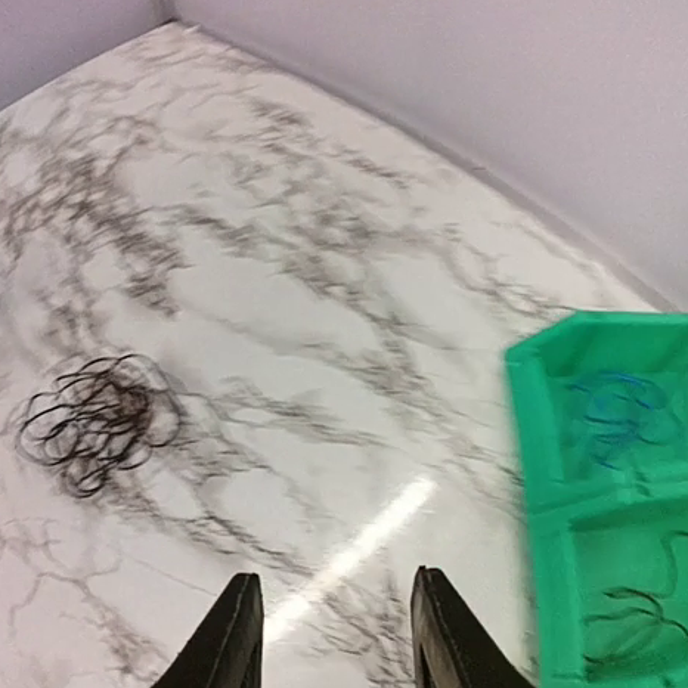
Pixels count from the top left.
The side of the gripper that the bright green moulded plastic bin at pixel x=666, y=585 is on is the right.
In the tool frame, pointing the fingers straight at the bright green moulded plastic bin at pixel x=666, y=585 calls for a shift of 0.236 m to the right and 0.194 m down.
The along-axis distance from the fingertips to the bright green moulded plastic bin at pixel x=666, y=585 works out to 0.112 m.
